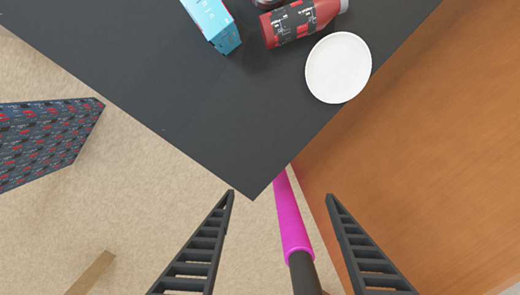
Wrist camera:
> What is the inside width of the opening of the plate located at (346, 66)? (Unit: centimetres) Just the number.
13.2
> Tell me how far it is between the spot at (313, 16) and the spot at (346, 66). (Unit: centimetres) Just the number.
13.0
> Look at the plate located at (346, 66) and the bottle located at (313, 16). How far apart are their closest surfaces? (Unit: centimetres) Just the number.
1.7
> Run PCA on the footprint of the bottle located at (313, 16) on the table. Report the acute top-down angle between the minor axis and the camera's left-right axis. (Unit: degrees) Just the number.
74
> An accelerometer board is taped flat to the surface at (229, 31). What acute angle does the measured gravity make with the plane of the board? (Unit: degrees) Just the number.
0
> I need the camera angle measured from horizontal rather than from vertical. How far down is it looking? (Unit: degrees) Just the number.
72
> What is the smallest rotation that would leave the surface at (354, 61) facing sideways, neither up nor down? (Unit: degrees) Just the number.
90
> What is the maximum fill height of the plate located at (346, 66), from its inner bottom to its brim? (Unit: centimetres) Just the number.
1.1
